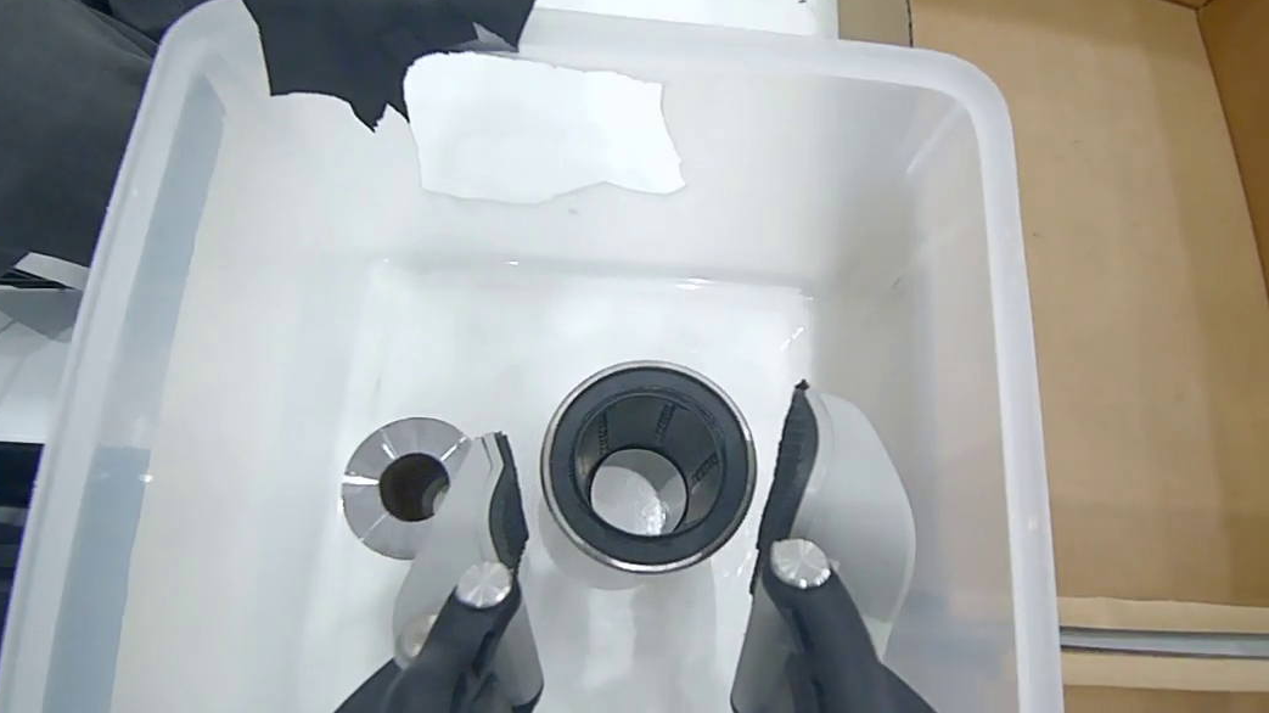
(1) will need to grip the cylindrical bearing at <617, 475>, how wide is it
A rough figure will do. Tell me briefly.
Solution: A grasp on the cylindrical bearing at <617, 475> requires a jaw opening of about 5 cm.
